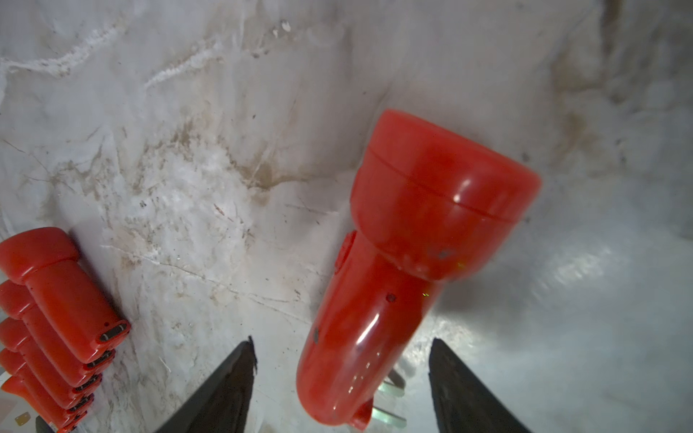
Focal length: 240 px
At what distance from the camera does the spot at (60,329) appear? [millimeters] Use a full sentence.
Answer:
Relative to the camera, the spot at (60,329) sits at a depth of 211 mm.
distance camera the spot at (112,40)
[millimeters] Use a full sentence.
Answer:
From the lens, the spot at (112,40) is about 152 mm away.
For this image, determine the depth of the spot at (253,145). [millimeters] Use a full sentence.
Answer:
The camera is separated from the spot at (253,145) by 126 mm.
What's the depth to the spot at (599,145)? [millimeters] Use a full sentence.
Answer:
Looking through the camera, the spot at (599,145) is about 73 mm away.
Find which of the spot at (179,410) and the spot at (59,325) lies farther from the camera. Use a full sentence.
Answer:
In terms of distance to the camera, between the spot at (179,410) and the spot at (59,325) the larger belongs to the spot at (59,325).
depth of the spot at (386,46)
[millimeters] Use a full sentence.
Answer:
The spot at (386,46) has a depth from the camera of 90 mm.
